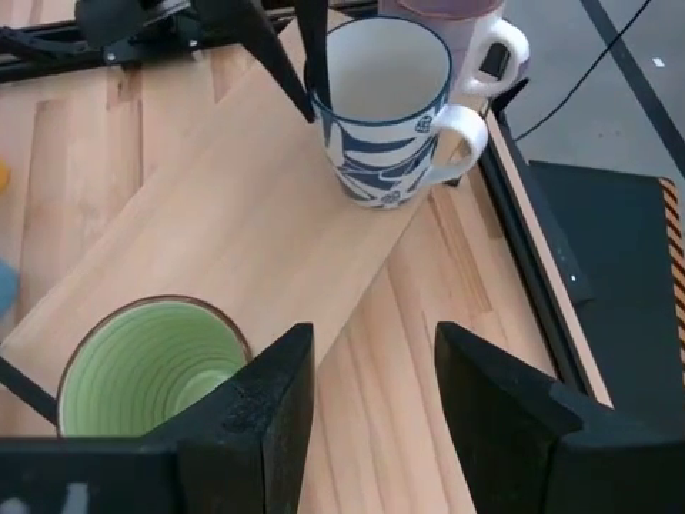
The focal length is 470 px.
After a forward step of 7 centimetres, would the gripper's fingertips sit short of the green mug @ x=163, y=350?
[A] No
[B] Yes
B
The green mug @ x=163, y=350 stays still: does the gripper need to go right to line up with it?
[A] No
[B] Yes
A
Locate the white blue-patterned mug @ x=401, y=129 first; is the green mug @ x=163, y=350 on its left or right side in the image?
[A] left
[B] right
A
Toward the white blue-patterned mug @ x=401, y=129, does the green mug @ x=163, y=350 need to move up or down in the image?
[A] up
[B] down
A
